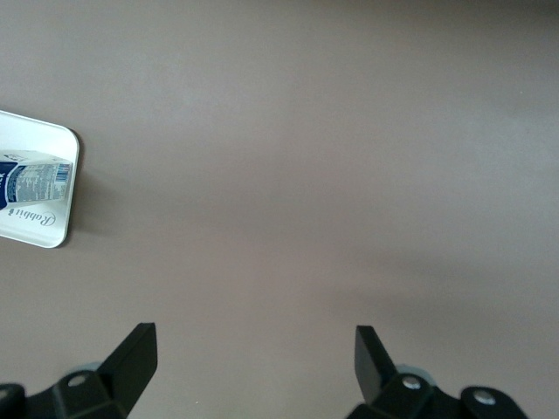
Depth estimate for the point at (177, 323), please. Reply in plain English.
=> 62.5 cm or so.
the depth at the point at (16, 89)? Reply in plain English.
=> About 57.6 cm.
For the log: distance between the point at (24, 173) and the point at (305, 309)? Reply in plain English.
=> Estimated: 49.9 cm.
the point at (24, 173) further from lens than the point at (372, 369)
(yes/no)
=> Yes.
